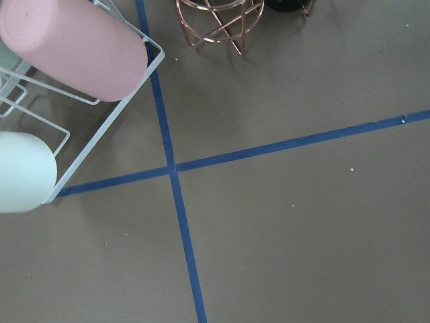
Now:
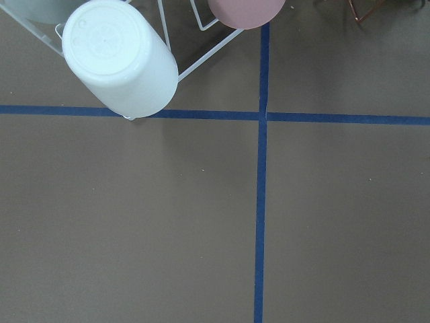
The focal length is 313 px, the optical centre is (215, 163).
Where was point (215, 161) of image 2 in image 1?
[136, 224]
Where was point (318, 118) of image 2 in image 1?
[226, 157]
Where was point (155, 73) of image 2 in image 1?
[6, 178]
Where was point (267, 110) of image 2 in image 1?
[175, 162]
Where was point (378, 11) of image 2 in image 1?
[261, 40]
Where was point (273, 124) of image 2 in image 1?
[184, 174]
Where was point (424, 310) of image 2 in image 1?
out of view
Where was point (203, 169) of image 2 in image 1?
[126, 234]
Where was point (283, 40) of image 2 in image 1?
[176, 92]
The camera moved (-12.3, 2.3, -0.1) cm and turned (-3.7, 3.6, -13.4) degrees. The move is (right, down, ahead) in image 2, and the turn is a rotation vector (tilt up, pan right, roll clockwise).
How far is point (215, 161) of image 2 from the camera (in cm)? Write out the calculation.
In image 1: (136, 224)
Lens distortion: small
Corrected for the turn = (136, 224) rotated by (3.7, -3.6, 13.4) degrees = (106, 182)
Disparity in x = 106 - 215 = -109 px
Pixels from centre = 106 - 215 = -109 px
Depth = (focal length × move right - pixels from centre × move ahead) / disparity = (313 × (-12.3) - (-109) × (-0.1)) / (-109) = (-3849.9 - 10.9) / (-109) = -3860.8 / (-109) = 35.4 cm
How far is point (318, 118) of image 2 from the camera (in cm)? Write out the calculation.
In image 1: (226, 157)
Lens distortion: small
Corrected for the turn = (226, 157) rotated by (3.7, -3.6, 13.4) degrees = (210, 137)
Disparity in x = 210 - 318 = -108 px
Pixels from centre = 210 - 215 = -5 px
Depth = (focal length × move right - pixels from centre × move ahead) / disparity = (313 × (-12.3) - (-5) × (-0.1)) / (-108) = (-3849.9 - 0.5) / (-108) = -3850.4 / (-108) = 35.7 cm
